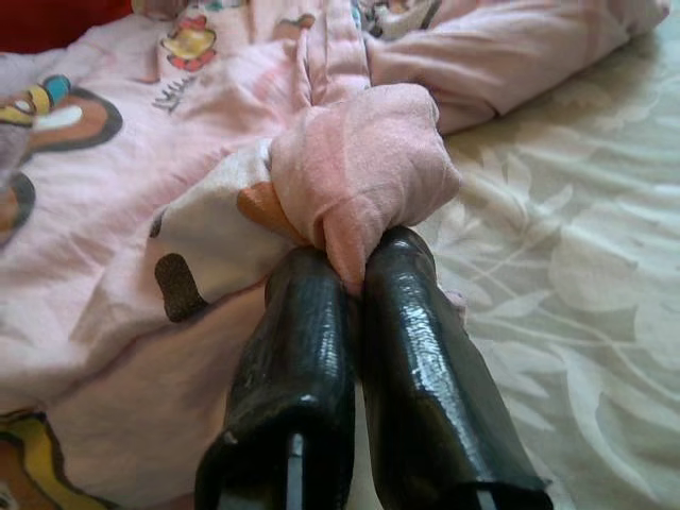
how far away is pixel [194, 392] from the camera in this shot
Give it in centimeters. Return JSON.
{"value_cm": 13}
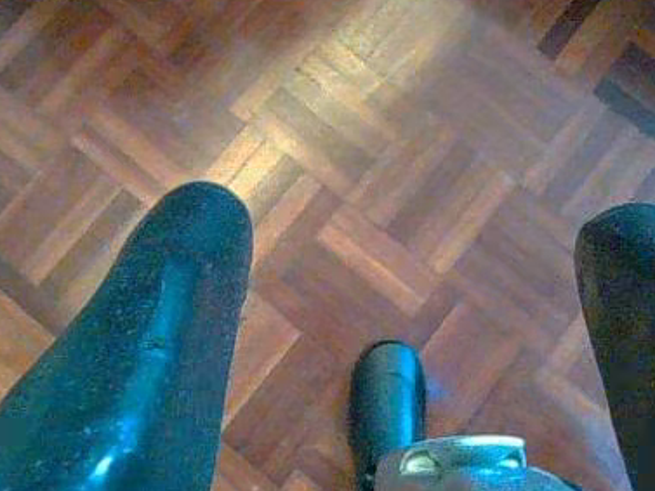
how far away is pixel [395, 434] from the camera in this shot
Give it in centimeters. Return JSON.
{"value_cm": 63}
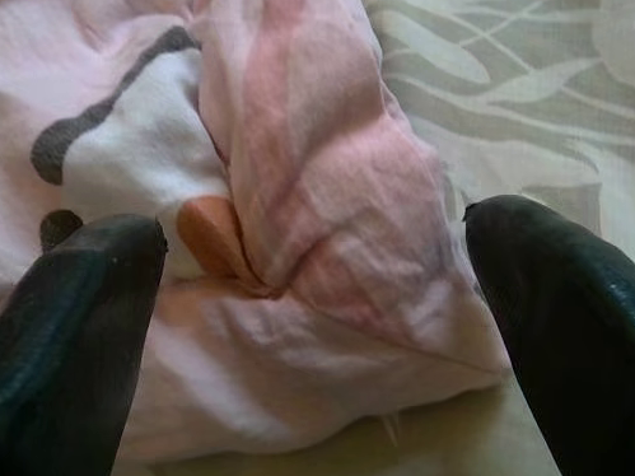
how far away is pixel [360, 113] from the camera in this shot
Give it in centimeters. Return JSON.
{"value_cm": 11}
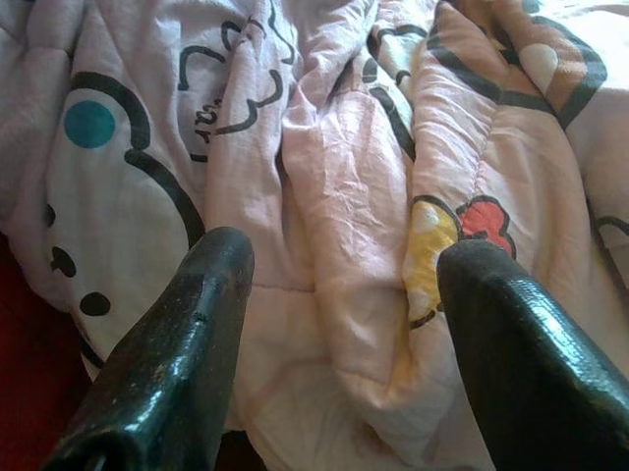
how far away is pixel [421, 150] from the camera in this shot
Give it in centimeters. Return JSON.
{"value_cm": 23}
